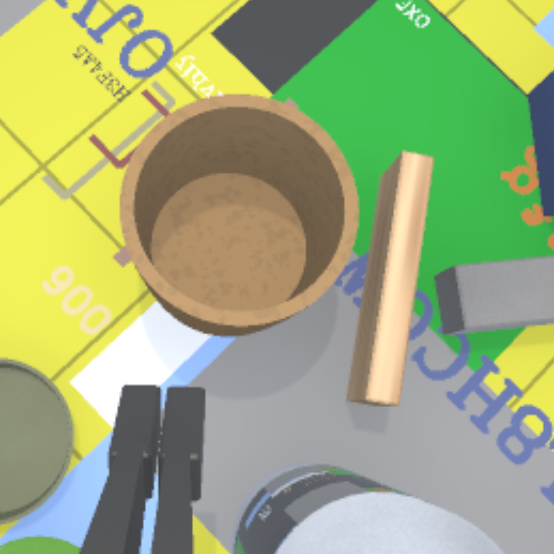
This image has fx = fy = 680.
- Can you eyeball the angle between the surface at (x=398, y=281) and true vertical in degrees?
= 89
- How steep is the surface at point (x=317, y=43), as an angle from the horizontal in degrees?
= 0
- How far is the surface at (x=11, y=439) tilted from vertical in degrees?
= 90
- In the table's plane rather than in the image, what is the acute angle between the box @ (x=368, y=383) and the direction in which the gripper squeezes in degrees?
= 81
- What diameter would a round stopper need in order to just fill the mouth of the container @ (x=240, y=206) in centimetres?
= 6
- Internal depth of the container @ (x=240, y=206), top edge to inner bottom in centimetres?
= 5
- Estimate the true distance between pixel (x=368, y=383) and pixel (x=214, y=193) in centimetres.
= 8
